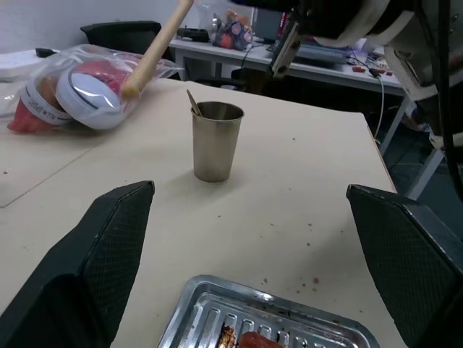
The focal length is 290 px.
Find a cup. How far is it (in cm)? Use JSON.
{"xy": [215, 141], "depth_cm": 32.6}
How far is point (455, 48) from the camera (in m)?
0.199
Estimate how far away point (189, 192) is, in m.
0.329
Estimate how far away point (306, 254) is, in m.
0.265
